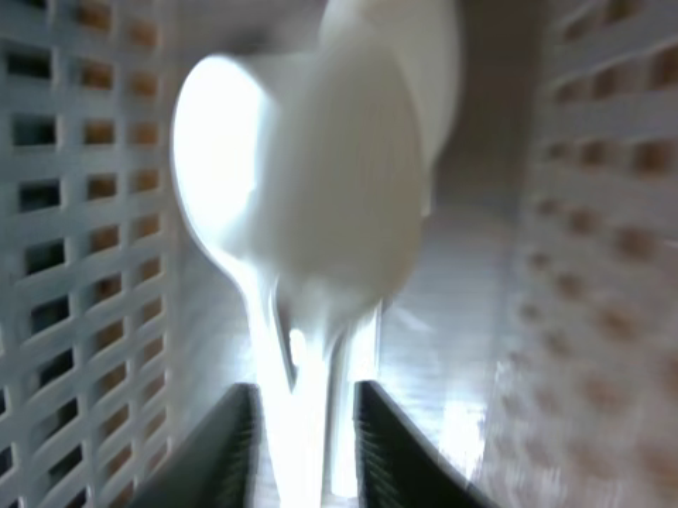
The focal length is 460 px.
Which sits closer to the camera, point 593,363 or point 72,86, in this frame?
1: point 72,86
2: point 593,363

1

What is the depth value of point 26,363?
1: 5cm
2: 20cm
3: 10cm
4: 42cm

3

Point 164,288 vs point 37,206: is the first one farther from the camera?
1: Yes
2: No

1

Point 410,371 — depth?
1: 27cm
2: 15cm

2

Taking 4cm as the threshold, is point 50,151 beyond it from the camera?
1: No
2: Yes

2

